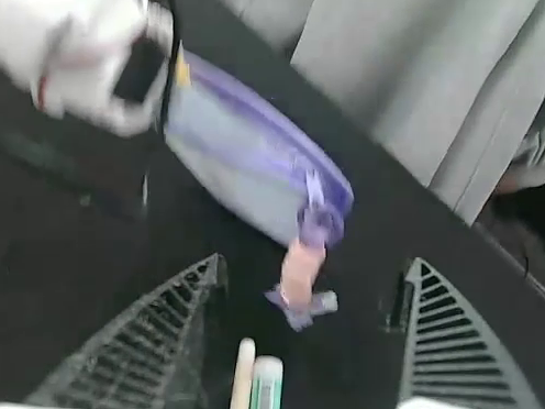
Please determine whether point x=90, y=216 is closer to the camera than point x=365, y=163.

yes

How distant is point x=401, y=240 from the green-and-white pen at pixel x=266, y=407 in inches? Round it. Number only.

8

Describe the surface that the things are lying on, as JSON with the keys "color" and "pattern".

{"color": "black", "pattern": "plain"}

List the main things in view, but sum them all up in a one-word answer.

Objects

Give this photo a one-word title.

Pouch

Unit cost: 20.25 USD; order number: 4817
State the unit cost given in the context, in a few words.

20.25 USD

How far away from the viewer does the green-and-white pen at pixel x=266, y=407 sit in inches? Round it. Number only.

13

